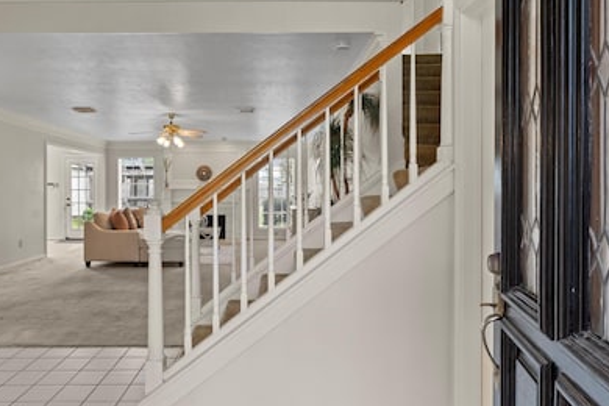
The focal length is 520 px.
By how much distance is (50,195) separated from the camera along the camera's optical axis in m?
11.6

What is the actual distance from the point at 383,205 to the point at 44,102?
5462mm

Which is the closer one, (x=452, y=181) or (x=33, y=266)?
(x=452, y=181)

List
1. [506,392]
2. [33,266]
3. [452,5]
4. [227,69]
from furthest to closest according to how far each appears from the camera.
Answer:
[33,266], [227,69], [452,5], [506,392]

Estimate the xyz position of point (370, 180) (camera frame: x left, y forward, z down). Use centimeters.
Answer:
(-45, 366, -16)

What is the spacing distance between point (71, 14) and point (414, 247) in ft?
9.53

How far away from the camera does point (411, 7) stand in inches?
143

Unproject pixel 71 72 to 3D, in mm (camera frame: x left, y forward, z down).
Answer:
(2236, 4759, -1248)

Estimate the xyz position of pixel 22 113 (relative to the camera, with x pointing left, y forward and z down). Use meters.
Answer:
(4.20, 7.36, -1.34)

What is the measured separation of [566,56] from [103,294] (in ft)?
19.0

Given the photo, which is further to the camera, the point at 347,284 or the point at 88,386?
the point at 88,386

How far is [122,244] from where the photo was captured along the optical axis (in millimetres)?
7844

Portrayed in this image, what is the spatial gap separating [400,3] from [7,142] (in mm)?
6561

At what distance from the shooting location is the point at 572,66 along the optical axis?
104 centimetres

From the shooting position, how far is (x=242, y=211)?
271cm

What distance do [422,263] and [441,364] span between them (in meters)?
0.49

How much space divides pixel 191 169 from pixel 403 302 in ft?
33.2

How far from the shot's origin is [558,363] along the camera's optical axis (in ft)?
3.62

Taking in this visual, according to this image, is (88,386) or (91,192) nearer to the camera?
(88,386)

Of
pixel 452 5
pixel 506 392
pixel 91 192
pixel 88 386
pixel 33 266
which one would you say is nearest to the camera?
pixel 506 392

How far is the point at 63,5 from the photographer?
3561mm

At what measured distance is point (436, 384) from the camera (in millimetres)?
2533

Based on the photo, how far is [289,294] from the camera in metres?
2.45
